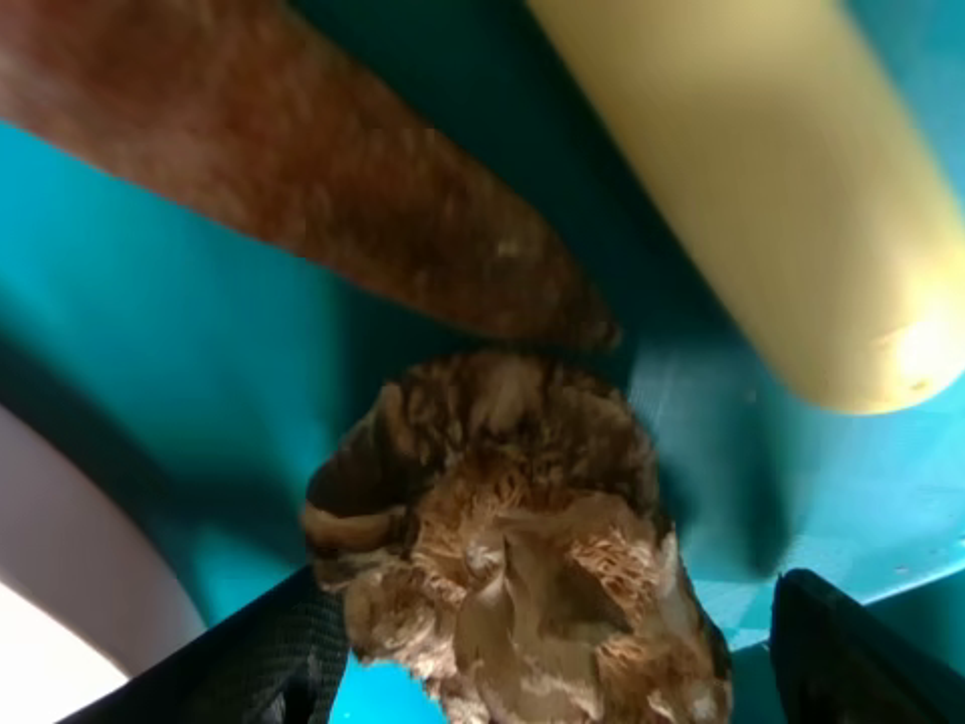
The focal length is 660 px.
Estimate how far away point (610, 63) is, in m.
0.05
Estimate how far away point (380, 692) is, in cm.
11.9
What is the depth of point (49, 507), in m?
0.07
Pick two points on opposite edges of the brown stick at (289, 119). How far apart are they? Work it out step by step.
Actual size ≈ 1.5 cm
Edge pixels: (240, 229), (326, 40)
Apparent size = √((326 − 240)² + (229 − 40)²) = 208 px
